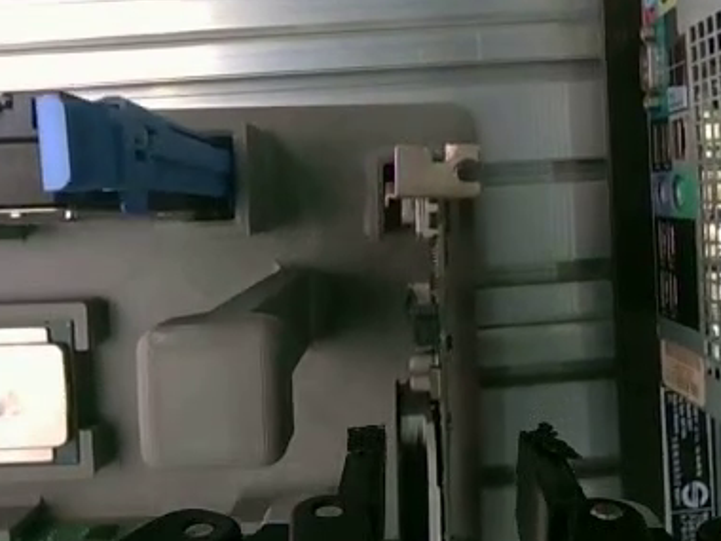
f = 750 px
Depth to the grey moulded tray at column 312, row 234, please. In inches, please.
11.4 inches.
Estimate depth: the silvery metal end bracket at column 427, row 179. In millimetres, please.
165 millimetres.
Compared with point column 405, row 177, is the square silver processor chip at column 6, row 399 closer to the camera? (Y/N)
N.
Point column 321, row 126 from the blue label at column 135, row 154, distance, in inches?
5.2 inches.
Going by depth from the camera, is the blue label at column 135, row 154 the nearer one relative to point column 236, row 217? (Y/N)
Y.
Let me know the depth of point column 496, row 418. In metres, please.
0.298 metres.
